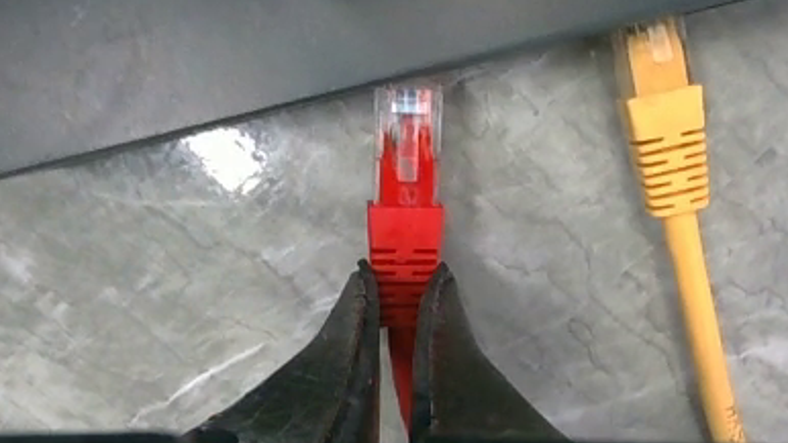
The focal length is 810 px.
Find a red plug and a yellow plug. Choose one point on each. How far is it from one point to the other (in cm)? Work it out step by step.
Red plug: pixel (405, 219), depth ≈ 13.8 cm
Yellow plug: pixel (664, 113), depth ≈ 13.7 cm
Gap across the image ≈ 4.8 cm
Depth gap = 13.8 - 13.7 = 0.1 cm
Distance = sqrt(gap across the image^2 + depth gap^2) = sqrt(4.8^2 + 0.1^2) = 4.8 cm
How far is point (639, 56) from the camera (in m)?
0.136
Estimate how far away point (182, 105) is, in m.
0.129
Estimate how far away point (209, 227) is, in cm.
15.8
